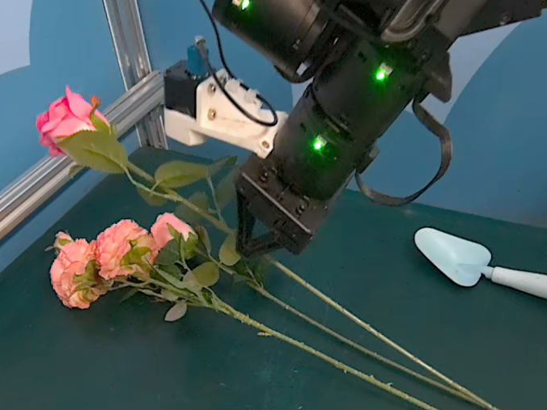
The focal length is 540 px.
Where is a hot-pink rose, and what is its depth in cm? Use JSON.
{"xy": [65, 116], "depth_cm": 42.1}
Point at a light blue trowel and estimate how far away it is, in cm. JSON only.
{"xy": [454, 255], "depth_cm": 61.8}
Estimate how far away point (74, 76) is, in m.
0.705
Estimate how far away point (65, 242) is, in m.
0.637
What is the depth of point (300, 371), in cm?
55.0
